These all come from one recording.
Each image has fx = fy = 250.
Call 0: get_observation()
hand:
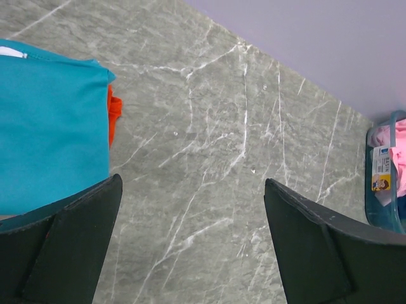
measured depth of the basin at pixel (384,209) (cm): 62.2
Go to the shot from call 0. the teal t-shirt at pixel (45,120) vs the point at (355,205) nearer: teal t-shirt at pixel (45,120)
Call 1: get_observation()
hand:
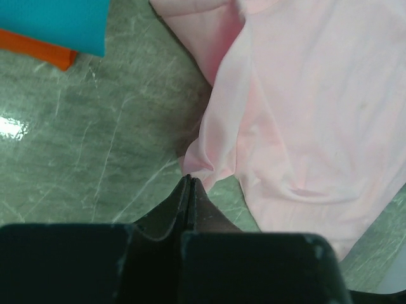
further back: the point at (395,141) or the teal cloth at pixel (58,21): point at (395,141)
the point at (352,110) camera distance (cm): 36.2
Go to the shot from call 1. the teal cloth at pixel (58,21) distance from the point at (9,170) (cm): 13.6
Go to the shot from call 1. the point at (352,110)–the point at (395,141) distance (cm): 17.3
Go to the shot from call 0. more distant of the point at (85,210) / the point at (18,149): point at (18,149)
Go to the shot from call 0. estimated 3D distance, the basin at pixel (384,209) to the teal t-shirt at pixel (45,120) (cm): 74.5
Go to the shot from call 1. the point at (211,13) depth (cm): 20.3
